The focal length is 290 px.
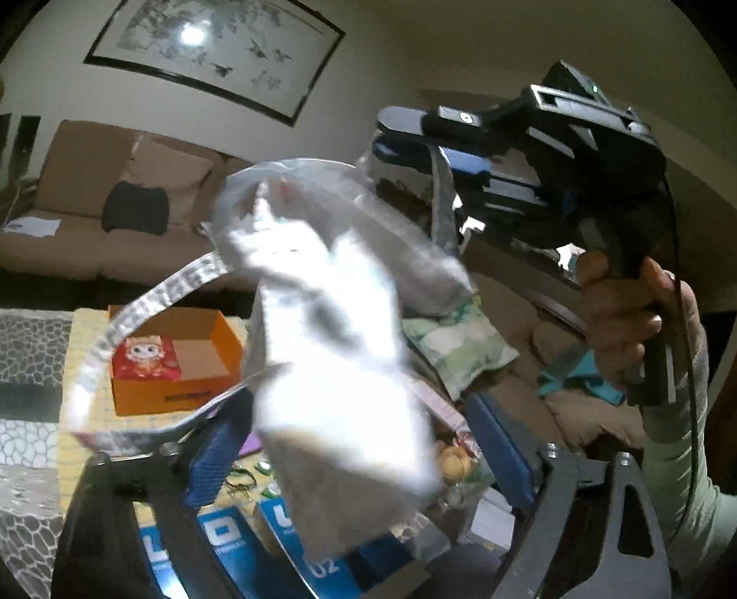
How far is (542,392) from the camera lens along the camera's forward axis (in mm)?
1335

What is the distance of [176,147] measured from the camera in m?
1.233

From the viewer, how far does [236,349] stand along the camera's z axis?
602 mm

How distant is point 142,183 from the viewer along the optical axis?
1.090 meters

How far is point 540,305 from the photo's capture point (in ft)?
5.595

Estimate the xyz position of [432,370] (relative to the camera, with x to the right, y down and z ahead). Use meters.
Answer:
(0.297, 0.327, 1.288)

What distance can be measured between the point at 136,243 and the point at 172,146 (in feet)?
2.219

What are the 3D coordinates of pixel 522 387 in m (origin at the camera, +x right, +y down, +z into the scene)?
(0.847, 0.476, 1.378)

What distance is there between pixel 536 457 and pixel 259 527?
432 millimetres

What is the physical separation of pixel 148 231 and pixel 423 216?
7.805 feet

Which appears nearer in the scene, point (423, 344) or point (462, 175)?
point (462, 175)

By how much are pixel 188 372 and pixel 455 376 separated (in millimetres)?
1084

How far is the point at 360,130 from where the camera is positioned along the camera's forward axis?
229.6 centimetres

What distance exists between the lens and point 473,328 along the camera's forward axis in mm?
1518

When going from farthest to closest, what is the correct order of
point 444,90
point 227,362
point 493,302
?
point 444,90
point 493,302
point 227,362

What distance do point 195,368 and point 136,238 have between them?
928mm

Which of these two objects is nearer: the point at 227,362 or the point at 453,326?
the point at 227,362

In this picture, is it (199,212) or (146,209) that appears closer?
(146,209)

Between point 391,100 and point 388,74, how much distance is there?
0.284 metres

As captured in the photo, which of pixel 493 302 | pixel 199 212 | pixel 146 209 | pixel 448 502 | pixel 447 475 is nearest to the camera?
pixel 448 502

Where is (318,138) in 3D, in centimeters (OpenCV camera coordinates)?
(-39.3, -130.8, 207.0)

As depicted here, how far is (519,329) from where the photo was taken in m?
1.592

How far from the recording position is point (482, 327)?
1566 mm
